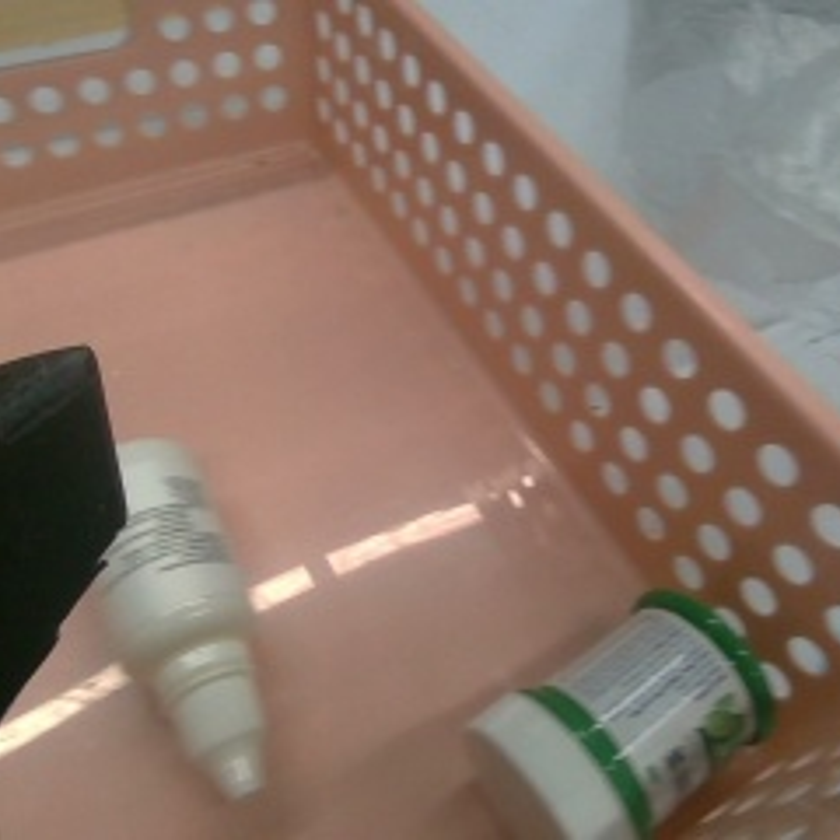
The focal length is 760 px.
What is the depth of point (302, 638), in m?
0.19
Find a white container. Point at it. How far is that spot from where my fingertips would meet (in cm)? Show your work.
Where the fingertips would meet: pixel (492, 387), depth ≈ 10.8 cm
White container: pixel (176, 603), depth ≈ 15.8 cm
Forward = object depth − fingertip depth = 15.8 − 10.8 = 5.0 cm
Right of the fingertips ≈ -6.4 cm
Down from the fingertips ≈ 4.3 cm
Straight-line distance = √(forward² + right² + down²) = √(5.0² + (-6.4)² + 4.3²) = 9.2 cm
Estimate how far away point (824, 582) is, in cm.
14.8
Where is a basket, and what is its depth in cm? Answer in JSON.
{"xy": [253, 201], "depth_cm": 27.8}
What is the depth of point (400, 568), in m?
0.20
